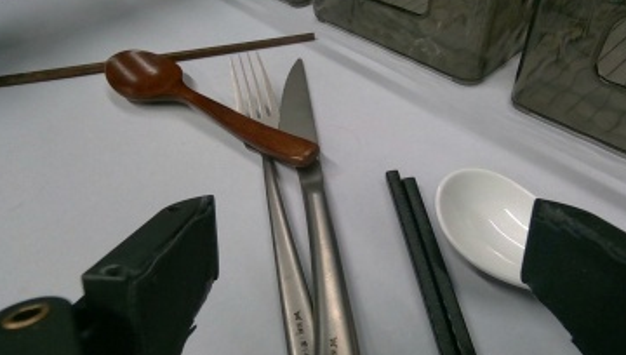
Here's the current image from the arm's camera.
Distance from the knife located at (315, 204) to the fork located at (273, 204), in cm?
2.0 centimeters
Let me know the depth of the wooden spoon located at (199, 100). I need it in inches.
8.8 inches
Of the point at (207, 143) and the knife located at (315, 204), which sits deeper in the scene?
the point at (207, 143)
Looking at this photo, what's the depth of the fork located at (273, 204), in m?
0.174 meters
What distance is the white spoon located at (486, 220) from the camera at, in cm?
14.1 centimeters
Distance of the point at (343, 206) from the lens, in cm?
17.0 centimeters
